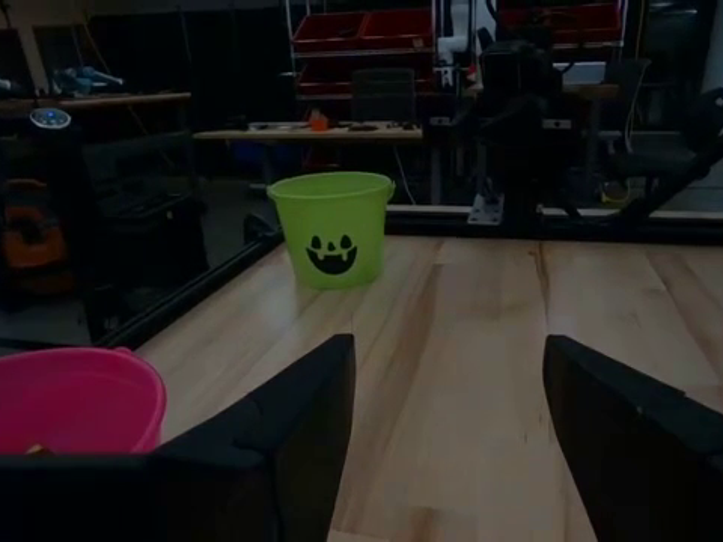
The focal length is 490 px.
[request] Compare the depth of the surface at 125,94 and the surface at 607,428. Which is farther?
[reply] surface at 125,94
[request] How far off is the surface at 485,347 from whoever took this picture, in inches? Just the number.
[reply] 17.7
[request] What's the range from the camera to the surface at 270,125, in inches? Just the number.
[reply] 135.4
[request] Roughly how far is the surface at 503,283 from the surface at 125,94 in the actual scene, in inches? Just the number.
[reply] 160.0
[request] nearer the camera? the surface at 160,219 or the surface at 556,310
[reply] surface at 556,310
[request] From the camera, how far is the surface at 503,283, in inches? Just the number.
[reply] 22.7
